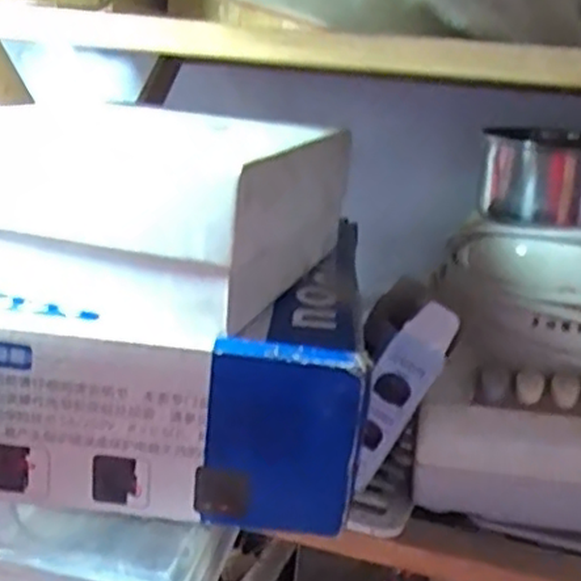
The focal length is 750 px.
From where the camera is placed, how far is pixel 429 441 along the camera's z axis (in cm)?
31.9

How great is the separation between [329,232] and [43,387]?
0.474ft

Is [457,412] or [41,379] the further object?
[457,412]

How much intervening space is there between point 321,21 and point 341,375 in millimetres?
129

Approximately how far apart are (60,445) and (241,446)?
0.192ft

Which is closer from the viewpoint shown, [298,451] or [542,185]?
[298,451]

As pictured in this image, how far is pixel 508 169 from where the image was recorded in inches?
14.05

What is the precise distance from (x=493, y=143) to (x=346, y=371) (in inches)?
6.96

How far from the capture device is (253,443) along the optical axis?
243 millimetres

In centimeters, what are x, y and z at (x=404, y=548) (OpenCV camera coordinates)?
(4.6, 10.5, 30.9)

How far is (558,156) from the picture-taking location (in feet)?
1.132

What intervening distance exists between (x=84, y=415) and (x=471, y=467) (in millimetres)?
165

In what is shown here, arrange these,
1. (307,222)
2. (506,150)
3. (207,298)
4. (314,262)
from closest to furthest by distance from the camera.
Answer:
(207,298) < (307,222) < (314,262) < (506,150)

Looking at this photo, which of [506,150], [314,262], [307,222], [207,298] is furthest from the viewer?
[506,150]

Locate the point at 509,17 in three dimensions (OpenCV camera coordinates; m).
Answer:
(0.080, -0.100, 0.271)

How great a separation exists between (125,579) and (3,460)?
0.056 metres

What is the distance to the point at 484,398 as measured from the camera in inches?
12.68

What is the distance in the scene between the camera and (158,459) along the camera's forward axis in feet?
0.805

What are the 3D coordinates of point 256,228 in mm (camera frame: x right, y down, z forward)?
(-11, -20, 240)

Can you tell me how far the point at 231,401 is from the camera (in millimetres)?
238

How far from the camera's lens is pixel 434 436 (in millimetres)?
319

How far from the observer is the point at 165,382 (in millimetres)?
236
